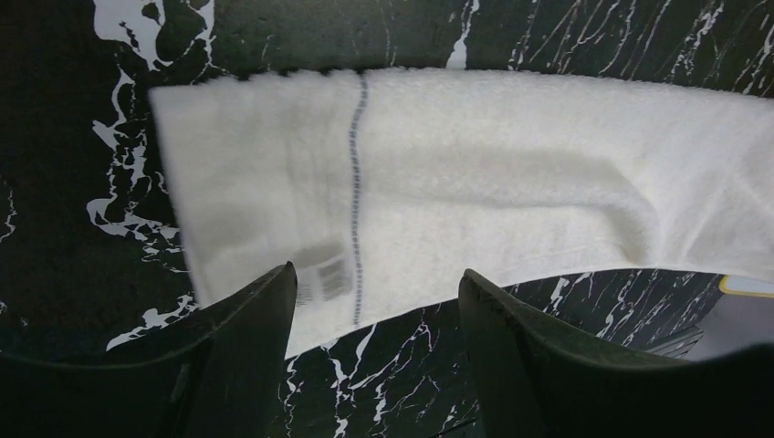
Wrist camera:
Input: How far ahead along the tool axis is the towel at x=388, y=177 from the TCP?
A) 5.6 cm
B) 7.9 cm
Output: A)
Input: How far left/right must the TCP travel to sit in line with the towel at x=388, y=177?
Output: 0.6 cm to the right.
